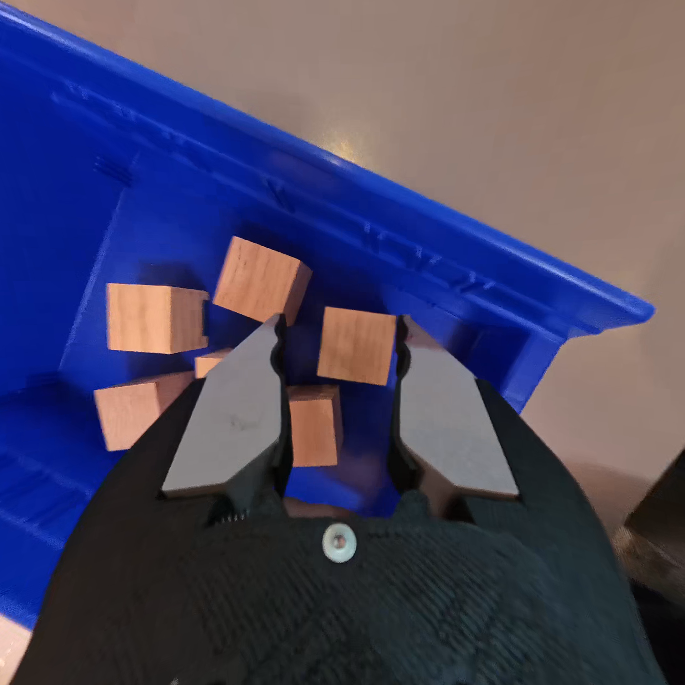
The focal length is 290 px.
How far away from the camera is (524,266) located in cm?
9.2

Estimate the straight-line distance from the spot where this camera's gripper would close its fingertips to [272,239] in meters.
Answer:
0.082

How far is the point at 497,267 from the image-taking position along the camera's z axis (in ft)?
0.326

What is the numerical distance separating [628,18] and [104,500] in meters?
0.321

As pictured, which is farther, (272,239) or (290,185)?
(272,239)

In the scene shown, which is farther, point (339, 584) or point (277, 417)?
point (277, 417)

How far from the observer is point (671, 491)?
247 millimetres

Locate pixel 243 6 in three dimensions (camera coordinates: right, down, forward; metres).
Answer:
(-0.063, -0.214, 0.183)

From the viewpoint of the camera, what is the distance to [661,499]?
0.249m

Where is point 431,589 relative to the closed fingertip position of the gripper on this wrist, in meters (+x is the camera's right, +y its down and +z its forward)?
(0.014, 0.053, -0.108)

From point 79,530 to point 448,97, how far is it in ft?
0.824

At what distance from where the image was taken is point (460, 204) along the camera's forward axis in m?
0.182

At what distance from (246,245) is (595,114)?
0.218 m

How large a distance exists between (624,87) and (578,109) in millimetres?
27

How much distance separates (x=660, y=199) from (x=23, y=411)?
1.394ft

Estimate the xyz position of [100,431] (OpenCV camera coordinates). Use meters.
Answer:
(-0.173, 0.063, 0.205)

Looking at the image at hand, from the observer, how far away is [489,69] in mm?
173

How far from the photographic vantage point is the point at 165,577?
1.79 inches

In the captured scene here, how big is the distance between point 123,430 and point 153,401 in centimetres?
2.7

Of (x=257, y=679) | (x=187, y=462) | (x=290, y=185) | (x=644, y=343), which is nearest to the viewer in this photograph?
(x=257, y=679)

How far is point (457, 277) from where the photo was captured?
12.5 cm

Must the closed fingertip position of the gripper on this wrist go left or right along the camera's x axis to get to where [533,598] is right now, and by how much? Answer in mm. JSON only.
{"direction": "right", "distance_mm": 29}

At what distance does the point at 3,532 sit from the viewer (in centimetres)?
13.7

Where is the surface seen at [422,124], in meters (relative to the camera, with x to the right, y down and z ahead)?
(0.050, -0.136, 0.180)

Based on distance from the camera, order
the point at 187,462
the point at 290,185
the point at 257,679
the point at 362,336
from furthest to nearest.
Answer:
1. the point at 362,336
2. the point at 290,185
3. the point at 187,462
4. the point at 257,679

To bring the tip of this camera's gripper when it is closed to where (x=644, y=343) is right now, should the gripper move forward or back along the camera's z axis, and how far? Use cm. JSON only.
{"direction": "forward", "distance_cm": 2.7}

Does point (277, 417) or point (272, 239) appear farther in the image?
point (272, 239)
